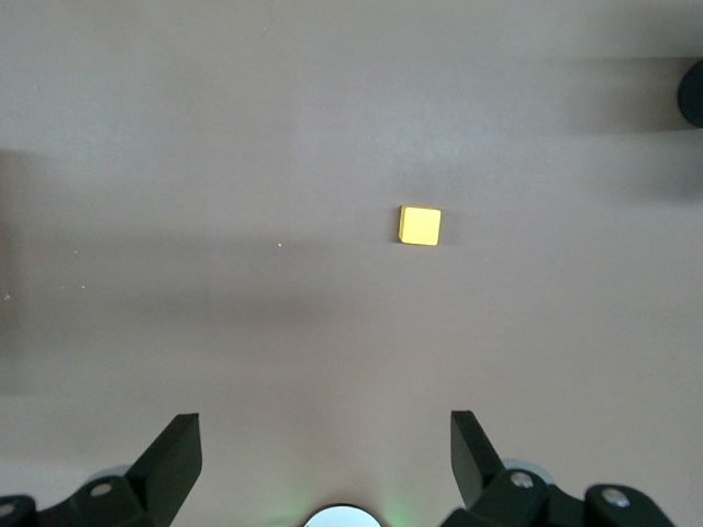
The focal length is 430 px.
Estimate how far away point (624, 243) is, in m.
0.632
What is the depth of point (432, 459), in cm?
71.1
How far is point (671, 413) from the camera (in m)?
0.685
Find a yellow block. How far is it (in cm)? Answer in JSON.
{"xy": [421, 222], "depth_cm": 59.3}
